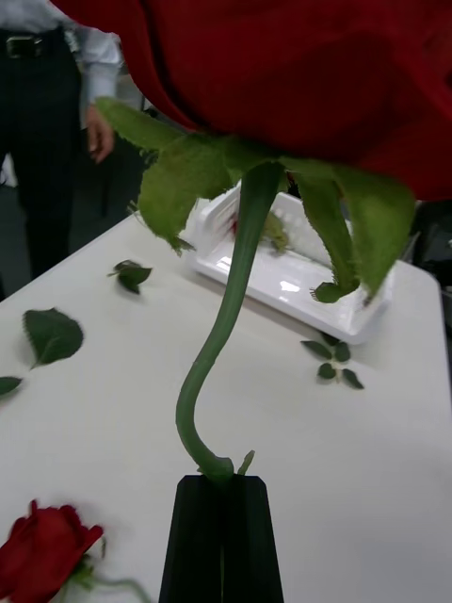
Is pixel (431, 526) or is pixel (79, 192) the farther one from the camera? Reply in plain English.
Pixel (79, 192) is the farther one.
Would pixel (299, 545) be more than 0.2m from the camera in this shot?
yes
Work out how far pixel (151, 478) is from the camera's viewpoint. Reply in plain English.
It's about 0.43m away.
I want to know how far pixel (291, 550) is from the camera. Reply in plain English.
0.41m from the camera.
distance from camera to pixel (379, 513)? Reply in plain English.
It's 0.47m away.
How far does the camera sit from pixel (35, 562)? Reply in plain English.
Estimated at 0.30m.
